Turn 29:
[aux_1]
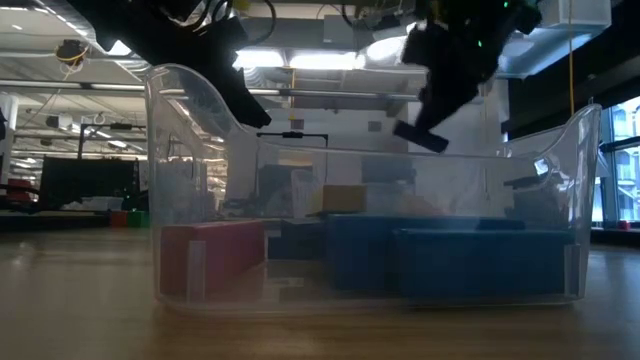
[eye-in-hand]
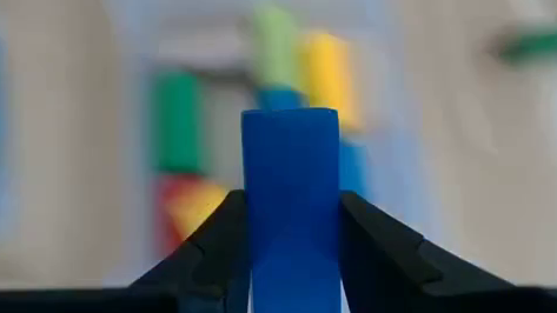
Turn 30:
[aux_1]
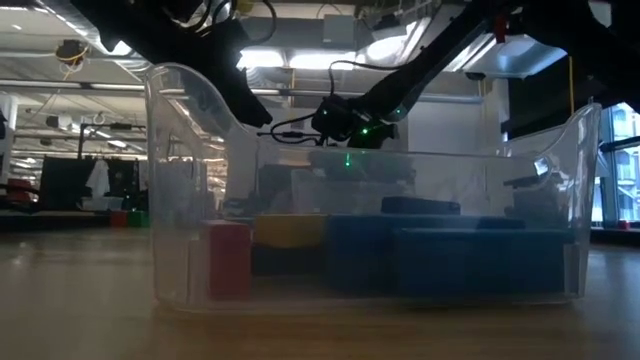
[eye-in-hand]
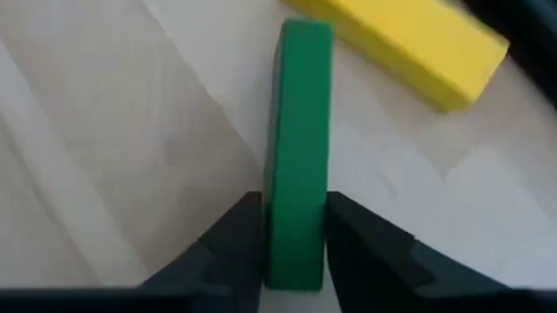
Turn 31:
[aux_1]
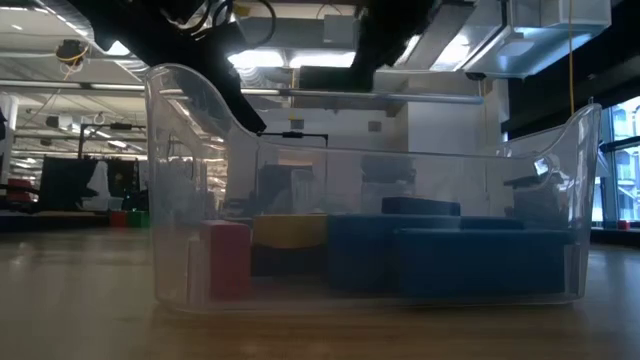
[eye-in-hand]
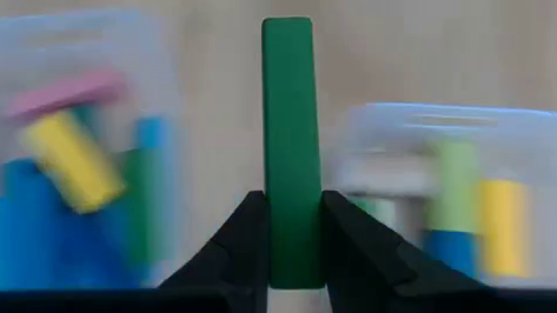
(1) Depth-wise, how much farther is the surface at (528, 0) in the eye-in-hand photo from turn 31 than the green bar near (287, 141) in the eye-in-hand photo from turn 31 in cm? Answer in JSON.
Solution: {"estimate_cm": 22.1}
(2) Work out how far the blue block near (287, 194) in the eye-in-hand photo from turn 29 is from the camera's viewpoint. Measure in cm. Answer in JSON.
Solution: {"estimate_cm": 9.5}
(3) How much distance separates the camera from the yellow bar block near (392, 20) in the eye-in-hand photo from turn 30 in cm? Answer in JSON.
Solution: {"estimate_cm": 12.4}
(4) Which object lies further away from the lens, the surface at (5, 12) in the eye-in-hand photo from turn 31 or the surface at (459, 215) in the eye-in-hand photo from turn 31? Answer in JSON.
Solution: {"estimate": "surface at (5, 12) in the eye-in-hand photo from turn 31"}
